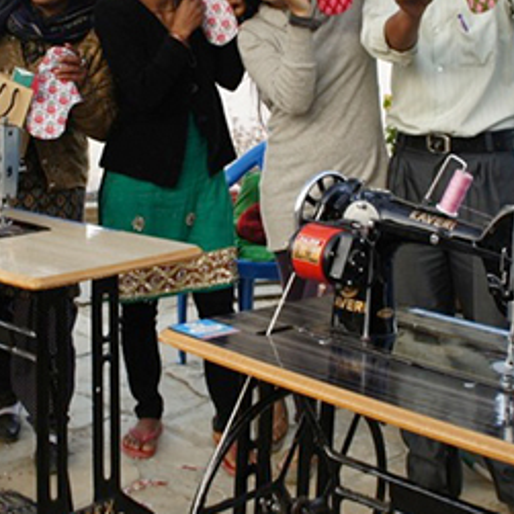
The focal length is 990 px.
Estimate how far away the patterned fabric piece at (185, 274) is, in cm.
302.3
